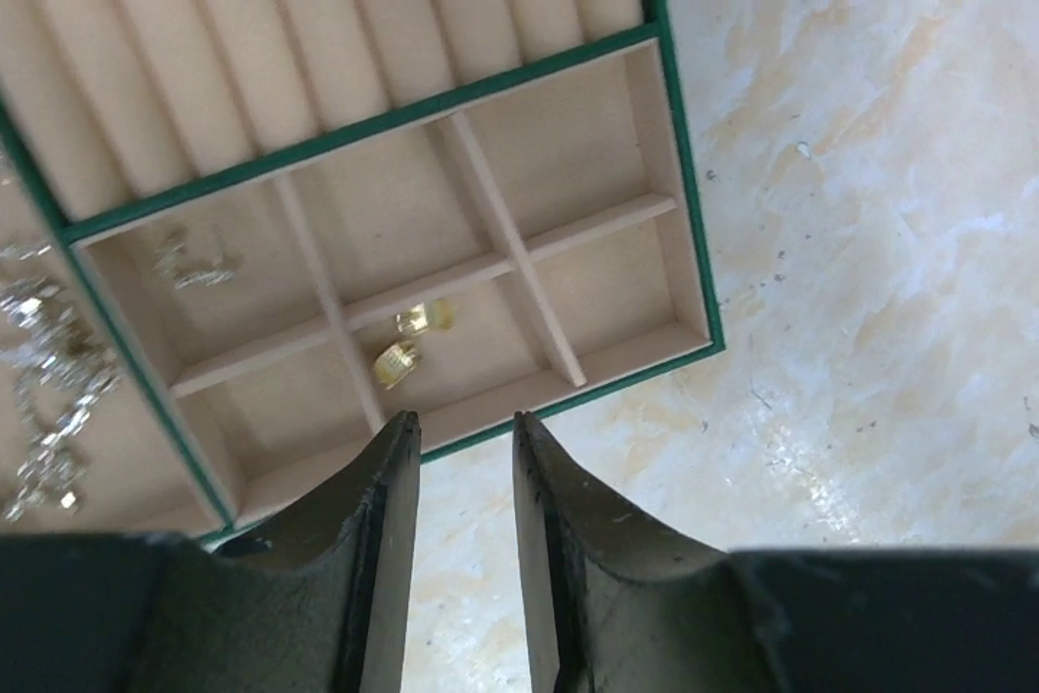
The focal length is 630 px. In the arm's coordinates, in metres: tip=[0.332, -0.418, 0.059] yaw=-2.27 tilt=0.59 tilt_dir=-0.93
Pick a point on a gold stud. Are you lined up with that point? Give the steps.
Gold stud: at (397, 361)
Going straight down, the gripper lands at: (445, 376)
Error right in the image ≈ -0.014 m
Error up in the image ≈ 0.006 m
Image right, in the arm's axes = (cos(yaw), sin(yaw)) = (cos(-2.27), sin(-2.27)) = (-0.644, -0.765)
Image up, in the arm's axes = (-sin(yaw), cos(yaw)) = (0.765, -0.644)
Move = error right · image right + error up · image up = -0.014 · (-0.644, -0.765) + 0.006 · (0.765, -0.644) = (0.014, 0.007) m
New position = tip + move = (0.332, -0.418) + (0.014, 0.007) = (0.346, -0.411) m
Distance to move = √(0.014² + 0.007²) = 0.016 m
Lined up (within 0.02 m)? 0.016 < 0.02, so yes
